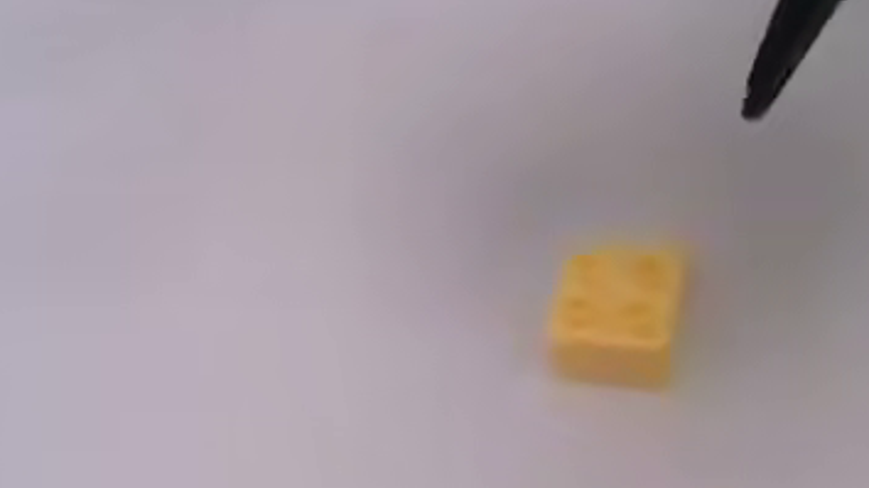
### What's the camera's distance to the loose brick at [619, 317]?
24.7 centimeters

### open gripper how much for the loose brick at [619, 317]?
3.4 centimeters

